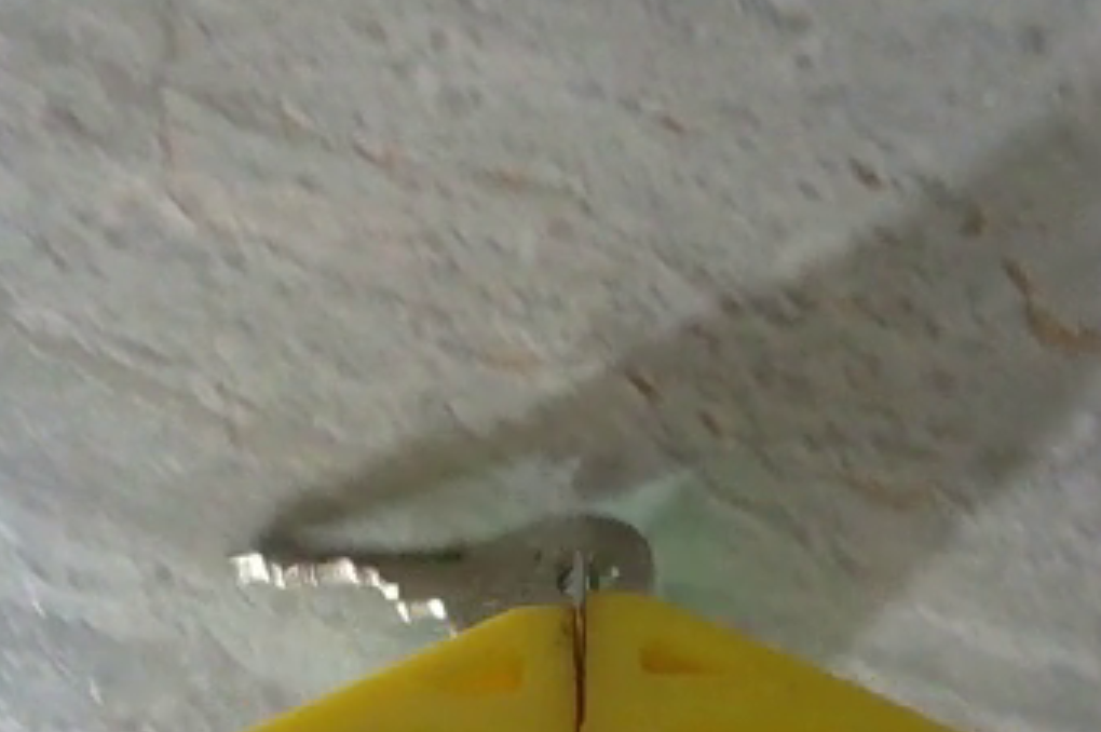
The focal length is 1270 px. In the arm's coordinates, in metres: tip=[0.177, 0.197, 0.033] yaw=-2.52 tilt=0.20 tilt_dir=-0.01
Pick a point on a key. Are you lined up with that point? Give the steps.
Key: pixel (438, 571)
Going straight down, the gripper lands at: (616, 502)
Error right in the picture ≈ -0.017 m
Error up in the picture ≈ -0.009 m
Picture right, in the arm's axes = (cos(yaw), sin(yaw)) = (cos(-2.52), sin(-2.52)) = (-0.813, -0.582)
Picture up, in the arm's axes = (-sin(yaw), cos(yaw)) = (0.582, -0.813)
Move = error right × picture right + error up × picture up = -0.017 × (-0.813, -0.582) + (-0.009) × (0.582, -0.813) = (0.009, 0.017) m
New position = tip + move = (0.177, 0.197) + (0.009, 0.017) = (0.186, 0.214) m
Distance to move = √(0.009² + 0.017²) = 0.019 m
Lined up (within 0.02 m)? 0.019 < 0.02, so yes
